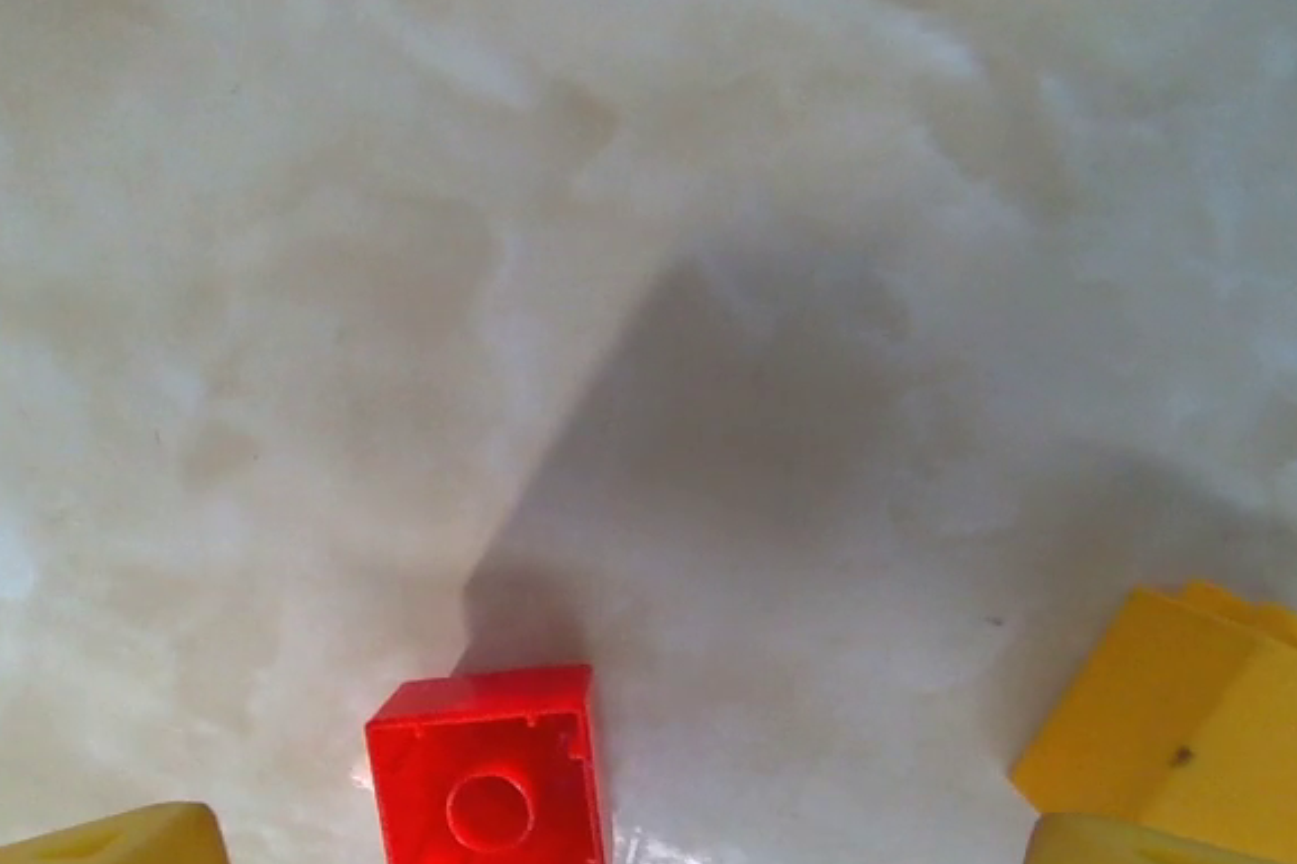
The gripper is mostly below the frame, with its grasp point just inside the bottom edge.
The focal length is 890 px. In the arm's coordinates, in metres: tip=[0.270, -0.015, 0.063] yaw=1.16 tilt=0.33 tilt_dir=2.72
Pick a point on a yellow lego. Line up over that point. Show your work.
Yellow lego: pixel (1201, 725)
Going straight down, the gripper lands at: (621, 698)
Offset right in the image ≈ 0.076 m
Offset up in the image ≈ 0.007 m (as if seen from straight overhead; perspective puts the point's pixel below the landing spot)
Image right, in the arm's axes = (cos(yaw), sin(yaw)) = (cos(1.16), sin(1.16)) = (0.399, 0.917)
Image up, in the arm's axes = (-sin(yaw), cos(yaw)) = (-0.917, 0.399)
Move = offset right × image right + offset up × image up = 0.076 × (0.399, 0.917) + 0.007 × (-0.917, 0.399) = (0.024, 0.072) m
Goal = tip + move = (0.270, -0.015) + (0.024, 0.072) = (0.294, 0.057) m
Distance to move = √(0.024² + 0.072²) = 0.076 m
Lined up to begin with (within 0.02 m)? 0.076 ≥ 0.02, so no
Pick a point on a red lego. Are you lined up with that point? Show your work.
Red lego: pixel (483, 766)
Going straight down, the gripper lands at: (621, 698)
Offset right in the image ≈ -0.019 m
Offset up in the image ≈ -0.004 m
Image right, in the arm's axes = (cos(yaw), sin(yaw)) = (cos(1.16), sin(1.16)) = (0.399, 0.917)
Image up, in the arm's axes = (-sin(yaw), cos(yaw)) = (-0.917, 0.399)
Move = offset right × image right + offset up × image up = -0.019 × (0.399, 0.917) + (-0.004) × (-0.917, 0.399) = (-0.004, -0.019) m
Goal = tip + move = (0.270, -0.015) + (-0.004, -0.019) = (0.266, -0.034) m
Distance to move = √((-0.004)² + (-0.019)²) = 0.019 m
Lined up (within 0.02 m)? 0.019 < 0.02, so yes
